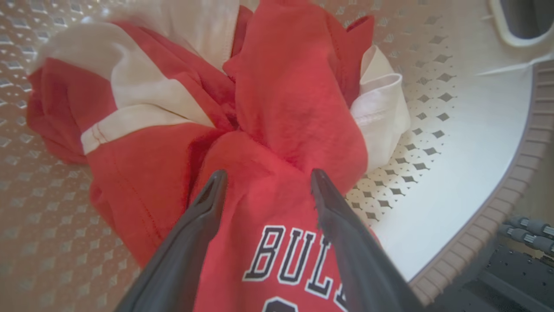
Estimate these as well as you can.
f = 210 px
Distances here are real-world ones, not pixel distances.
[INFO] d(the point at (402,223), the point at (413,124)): 7.3 cm
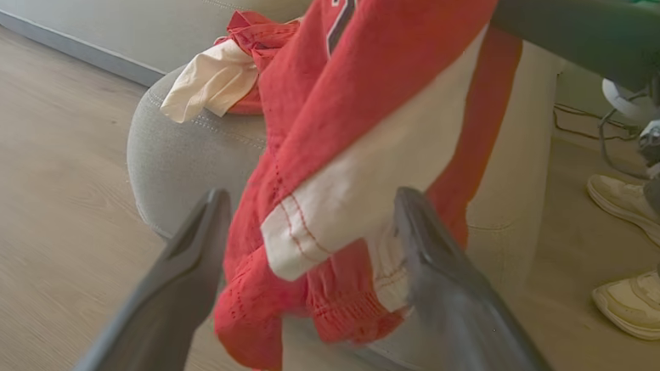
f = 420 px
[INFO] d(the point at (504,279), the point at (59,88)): 125.3 cm
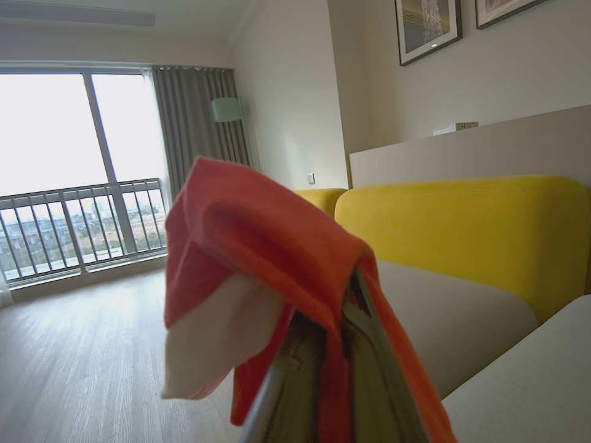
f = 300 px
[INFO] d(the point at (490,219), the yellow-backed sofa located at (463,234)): 11.2 cm
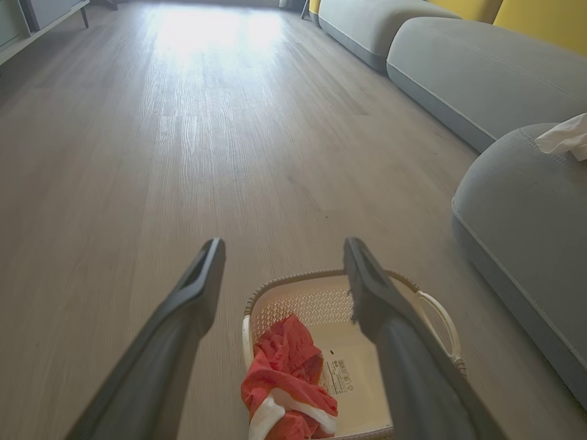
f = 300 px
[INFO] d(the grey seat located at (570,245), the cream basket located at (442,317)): 25.9 cm
